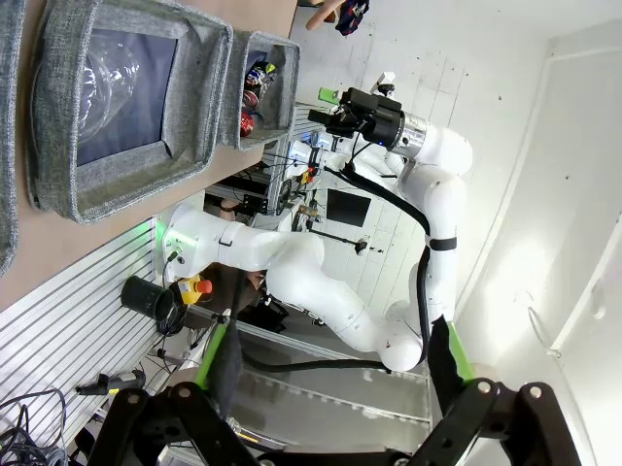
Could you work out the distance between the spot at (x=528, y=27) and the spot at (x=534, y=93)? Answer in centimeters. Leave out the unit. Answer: 70.8
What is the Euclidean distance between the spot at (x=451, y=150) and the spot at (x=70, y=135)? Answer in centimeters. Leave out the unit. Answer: 62.8
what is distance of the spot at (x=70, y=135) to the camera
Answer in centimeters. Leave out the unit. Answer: 22.8
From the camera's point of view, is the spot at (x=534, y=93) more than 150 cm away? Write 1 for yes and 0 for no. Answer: 1
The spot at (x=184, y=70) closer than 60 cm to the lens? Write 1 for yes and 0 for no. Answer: 1
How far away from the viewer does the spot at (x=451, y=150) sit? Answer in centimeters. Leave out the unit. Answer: 64.1
